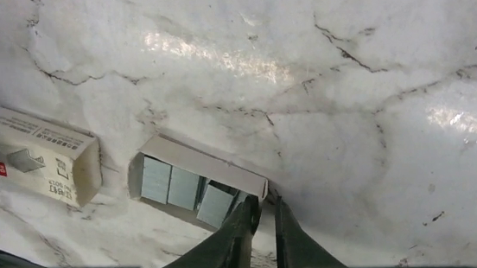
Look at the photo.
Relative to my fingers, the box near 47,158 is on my left.
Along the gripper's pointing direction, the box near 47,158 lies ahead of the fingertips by 2 centimetres.
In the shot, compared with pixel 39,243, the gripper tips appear higher.
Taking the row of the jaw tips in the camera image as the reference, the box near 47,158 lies above it.
